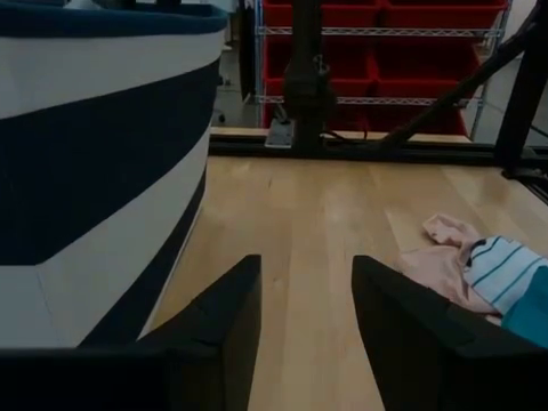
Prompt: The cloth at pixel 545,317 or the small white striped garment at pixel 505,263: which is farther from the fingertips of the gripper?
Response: the small white striped garment

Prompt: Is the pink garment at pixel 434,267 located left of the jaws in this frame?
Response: no

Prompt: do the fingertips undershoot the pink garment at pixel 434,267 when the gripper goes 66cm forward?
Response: no

